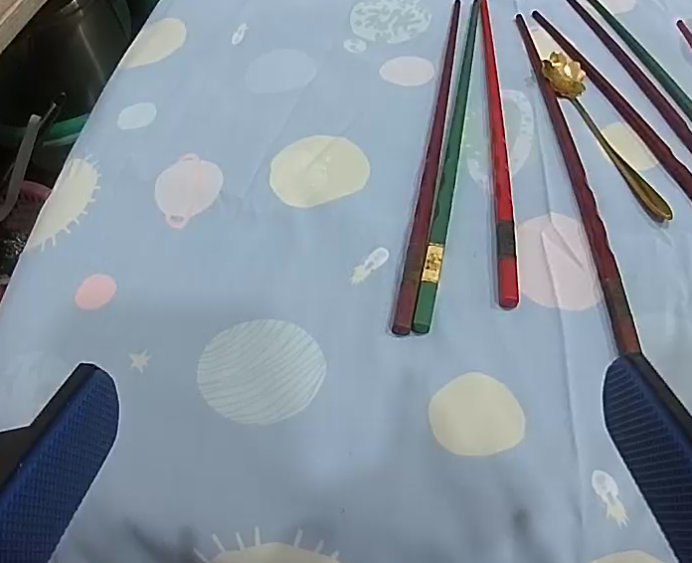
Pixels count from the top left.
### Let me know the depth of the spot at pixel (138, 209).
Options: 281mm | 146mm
281mm

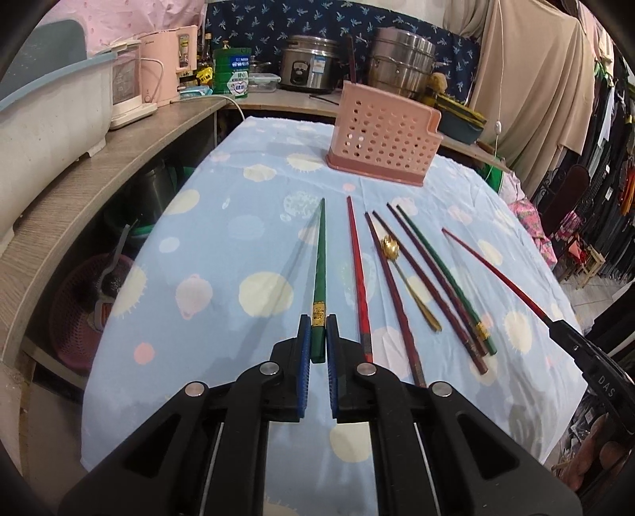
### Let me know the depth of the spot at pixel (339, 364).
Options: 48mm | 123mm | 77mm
77mm

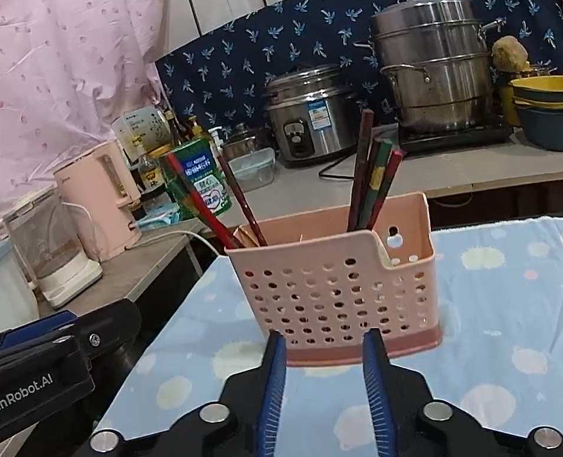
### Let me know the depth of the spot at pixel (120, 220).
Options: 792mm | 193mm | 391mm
792mm

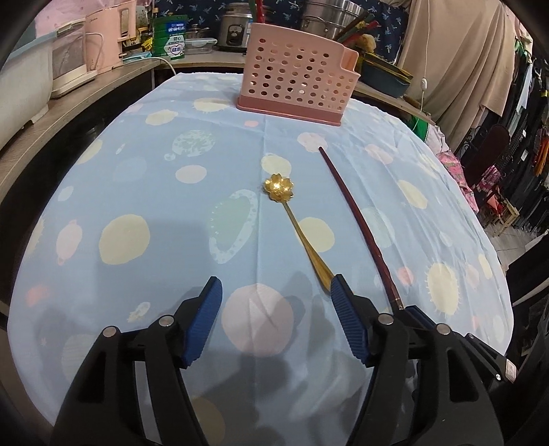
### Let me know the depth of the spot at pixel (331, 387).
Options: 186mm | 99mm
99mm

